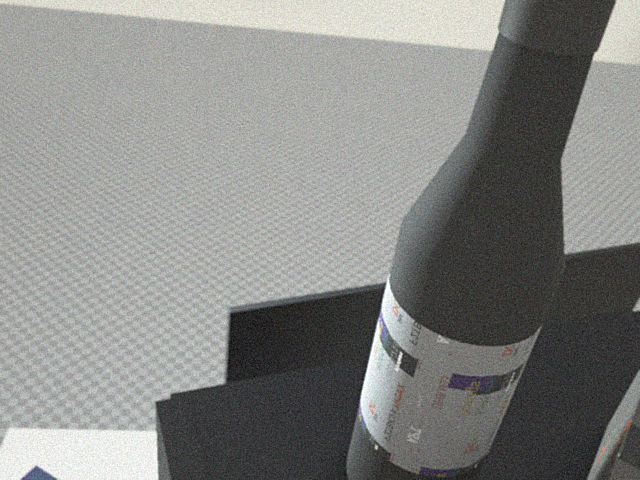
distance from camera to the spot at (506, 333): 0.23 m
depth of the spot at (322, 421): 0.34 m
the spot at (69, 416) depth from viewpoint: 1.86 m
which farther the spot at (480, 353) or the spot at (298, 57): The spot at (298, 57)
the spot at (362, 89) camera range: 4.05 m
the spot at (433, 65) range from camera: 4.54 m
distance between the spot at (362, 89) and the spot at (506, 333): 3.94 m
